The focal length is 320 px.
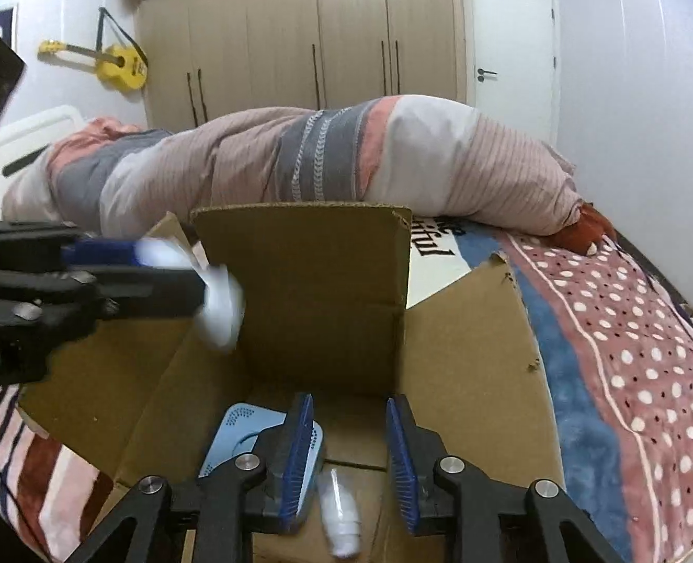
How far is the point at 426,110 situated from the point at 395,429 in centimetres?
52.7

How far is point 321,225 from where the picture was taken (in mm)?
169

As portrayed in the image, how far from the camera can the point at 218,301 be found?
0.14m

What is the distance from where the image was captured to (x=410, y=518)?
0.06 meters

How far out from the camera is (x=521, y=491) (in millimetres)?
61

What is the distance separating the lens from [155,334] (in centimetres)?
16.4

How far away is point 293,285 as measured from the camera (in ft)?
0.65

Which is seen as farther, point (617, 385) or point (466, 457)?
point (617, 385)

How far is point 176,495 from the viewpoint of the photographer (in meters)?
0.06

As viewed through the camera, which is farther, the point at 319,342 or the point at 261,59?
the point at 261,59

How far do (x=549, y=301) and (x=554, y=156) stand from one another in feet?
1.35

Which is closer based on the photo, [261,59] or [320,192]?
[320,192]

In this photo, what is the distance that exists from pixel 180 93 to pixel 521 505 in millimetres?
2492

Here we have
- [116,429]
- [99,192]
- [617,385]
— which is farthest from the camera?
[99,192]

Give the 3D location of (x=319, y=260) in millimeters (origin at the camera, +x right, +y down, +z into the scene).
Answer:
(-15, -12, 183)

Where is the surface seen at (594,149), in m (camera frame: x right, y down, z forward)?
(1.794, -1.044, 1.696)

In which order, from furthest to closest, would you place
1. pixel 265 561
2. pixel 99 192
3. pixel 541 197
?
pixel 99 192, pixel 541 197, pixel 265 561

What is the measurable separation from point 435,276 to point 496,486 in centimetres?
38.3

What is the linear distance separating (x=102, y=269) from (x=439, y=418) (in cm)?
13.9

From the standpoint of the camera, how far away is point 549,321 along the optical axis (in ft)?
1.06

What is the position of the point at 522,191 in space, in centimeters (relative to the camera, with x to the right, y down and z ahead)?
(28.9, -15.8, 46.5)

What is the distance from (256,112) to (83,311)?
66.7 cm

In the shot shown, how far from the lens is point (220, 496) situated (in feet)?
0.19
